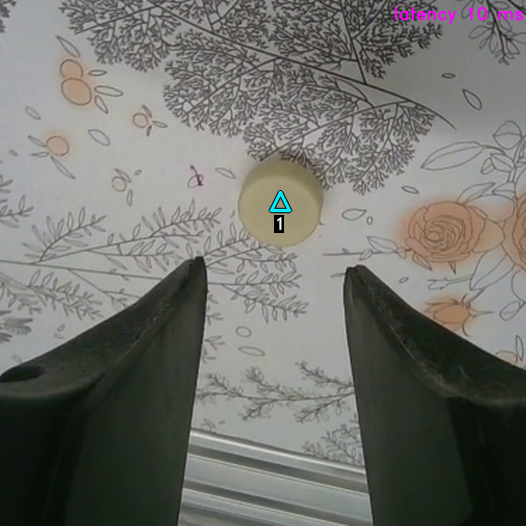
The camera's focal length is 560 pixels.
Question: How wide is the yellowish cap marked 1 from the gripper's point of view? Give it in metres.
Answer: About 0.028 meters.

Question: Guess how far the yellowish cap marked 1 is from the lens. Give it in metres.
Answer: About 0.193 meters.

